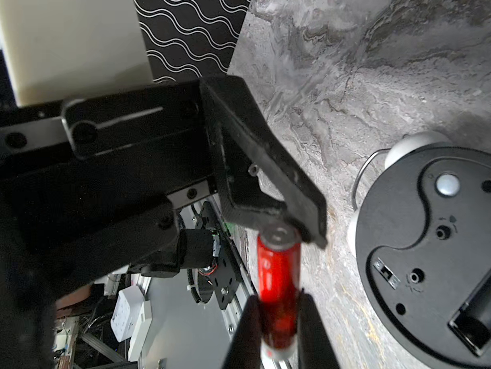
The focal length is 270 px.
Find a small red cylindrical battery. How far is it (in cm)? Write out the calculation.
Pixel: (277, 238)
Edge pixels: (258, 291), (299, 291)
Size in the image = 299 - 258 = 41 px
Physical size: about 1.3 cm
Distance = focal length * physical size / size in the image = 270 * 1.3 / 41 = 8.6 cm
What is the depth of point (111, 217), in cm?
12.1
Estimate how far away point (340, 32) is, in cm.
33.2
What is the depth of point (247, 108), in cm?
12.9
